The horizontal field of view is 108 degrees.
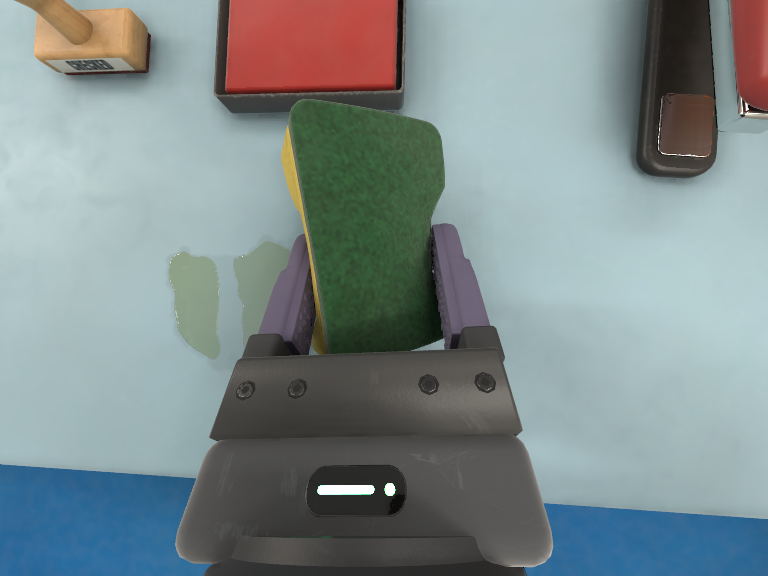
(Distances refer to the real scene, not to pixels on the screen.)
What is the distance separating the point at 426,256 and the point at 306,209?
52mm

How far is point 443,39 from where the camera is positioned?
16.8 centimetres

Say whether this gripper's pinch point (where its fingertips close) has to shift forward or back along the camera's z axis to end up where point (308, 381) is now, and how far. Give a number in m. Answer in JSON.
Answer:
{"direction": "back", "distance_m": 0.061}

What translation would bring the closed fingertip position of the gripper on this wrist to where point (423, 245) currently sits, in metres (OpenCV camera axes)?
(0.020, 0.003, -0.012)

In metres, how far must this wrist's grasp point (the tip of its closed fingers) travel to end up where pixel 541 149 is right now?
0.117

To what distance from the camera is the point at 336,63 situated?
0.157 m

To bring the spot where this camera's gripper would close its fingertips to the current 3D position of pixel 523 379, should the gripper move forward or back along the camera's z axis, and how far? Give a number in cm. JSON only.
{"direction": "forward", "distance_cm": 2.8}

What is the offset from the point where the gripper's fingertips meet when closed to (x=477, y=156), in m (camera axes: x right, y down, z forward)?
(0.059, -0.057, 0.035)

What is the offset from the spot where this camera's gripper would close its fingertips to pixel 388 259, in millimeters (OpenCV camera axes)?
(5, 10, -23)

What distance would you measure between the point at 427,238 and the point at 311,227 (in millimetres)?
50

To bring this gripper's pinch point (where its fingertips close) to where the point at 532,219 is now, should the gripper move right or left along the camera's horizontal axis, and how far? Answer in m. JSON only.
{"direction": "right", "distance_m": 0.089}

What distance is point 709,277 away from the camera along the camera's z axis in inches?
6.00

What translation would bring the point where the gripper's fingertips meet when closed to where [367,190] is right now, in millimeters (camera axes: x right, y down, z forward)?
(-3, -15, -26)

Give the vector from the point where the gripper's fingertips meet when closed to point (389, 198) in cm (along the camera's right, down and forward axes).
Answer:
(0.6, -1.4, -2.1)

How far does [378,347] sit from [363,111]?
0.089 meters

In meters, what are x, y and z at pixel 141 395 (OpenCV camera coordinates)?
(-0.150, 0.066, 0.171)

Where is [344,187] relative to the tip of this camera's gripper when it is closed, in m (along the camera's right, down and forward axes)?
(-0.011, -0.015, -0.030)

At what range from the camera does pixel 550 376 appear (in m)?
0.156

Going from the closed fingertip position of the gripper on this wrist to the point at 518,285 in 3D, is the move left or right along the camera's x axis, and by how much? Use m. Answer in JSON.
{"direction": "right", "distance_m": 0.081}

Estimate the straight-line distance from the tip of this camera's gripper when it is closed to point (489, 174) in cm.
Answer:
8.7
